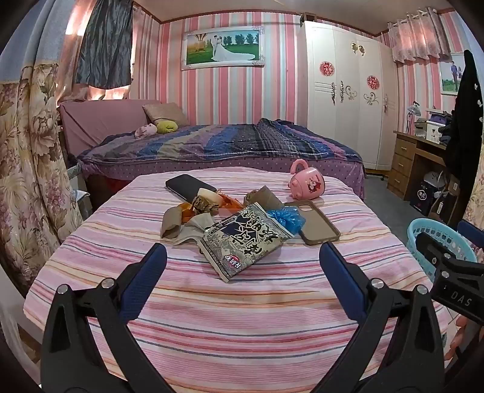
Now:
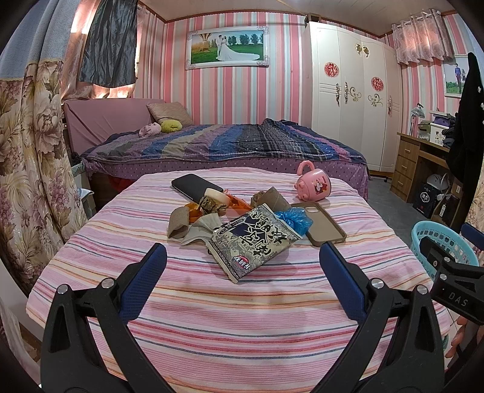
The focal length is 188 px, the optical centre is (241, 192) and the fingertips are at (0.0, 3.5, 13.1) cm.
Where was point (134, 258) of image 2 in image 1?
[127, 259]
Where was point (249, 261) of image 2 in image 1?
[240, 260]
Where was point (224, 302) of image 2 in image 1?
[216, 301]
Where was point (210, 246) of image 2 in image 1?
[201, 245]
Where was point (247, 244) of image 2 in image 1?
[238, 243]
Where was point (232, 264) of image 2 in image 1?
[223, 263]
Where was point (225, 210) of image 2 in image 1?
[218, 209]
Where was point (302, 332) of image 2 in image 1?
[294, 331]
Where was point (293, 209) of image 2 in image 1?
[285, 207]
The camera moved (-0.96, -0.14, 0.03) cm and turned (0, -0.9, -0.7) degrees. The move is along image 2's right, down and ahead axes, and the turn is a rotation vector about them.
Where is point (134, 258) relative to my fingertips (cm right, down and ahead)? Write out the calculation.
Match in image 1: (127, 259)
Lens distortion: too large to triangulate
Depth by eye ~ 25.6 cm
Right of the camera ~ -17.6 cm
Down from the camera ~ 10.9 cm
From the fingertips = (right, down, depth) - fingertips = (-17.6, 10.9, 25.6) - (0.0, 3.5, 13.1) = (-17.6, 7.4, 12.5) cm
Would closing now pinch that exact spot? no
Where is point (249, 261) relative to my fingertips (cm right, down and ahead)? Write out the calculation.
Match in image 1: (240, 260)
Lens distortion: small
Without the rotation = (240, 260) rotated by (0, 0.9, 0.7) degrees = (242, 260)
Parallax in x = 242 - 249 = -7 px, too small to triangulate
Depth by eye ~ 23.7 cm
Right of the camera ~ 1.0 cm
Down from the camera ~ 9.2 cm
From the fingertips = (right, down, depth) - fingertips = (1.0, 9.2, 23.7) - (0.0, 3.5, 13.1) = (1.0, 5.7, 10.6) cm
Would closing now pinch that exact spot? no
